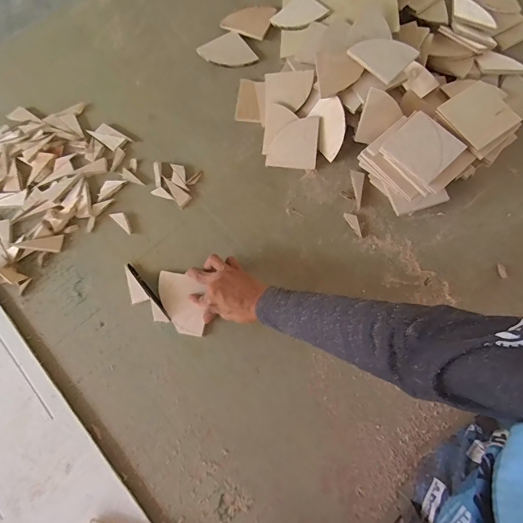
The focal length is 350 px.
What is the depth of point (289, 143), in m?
0.689
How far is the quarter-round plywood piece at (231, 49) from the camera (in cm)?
77.3
